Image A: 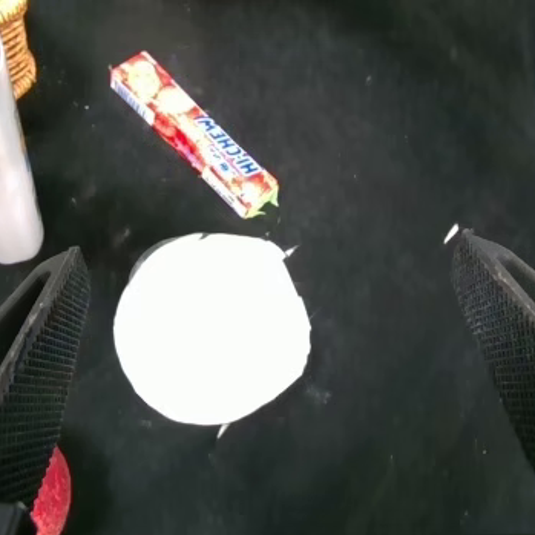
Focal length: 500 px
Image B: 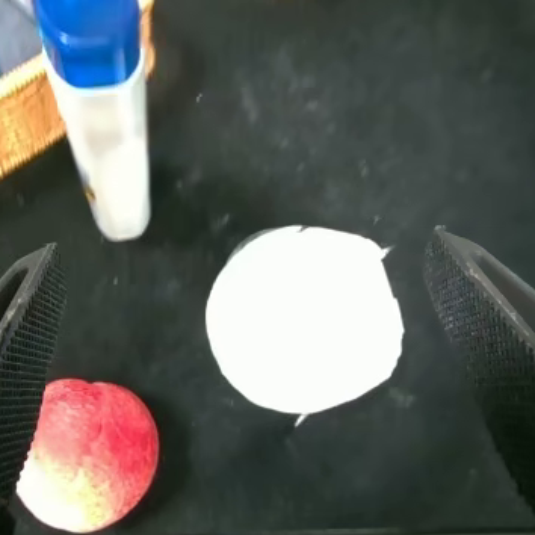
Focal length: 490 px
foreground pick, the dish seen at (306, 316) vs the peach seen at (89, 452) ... The peach.
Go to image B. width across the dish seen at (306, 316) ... 10.5 cm.
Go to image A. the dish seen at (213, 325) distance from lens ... 26.1 cm.
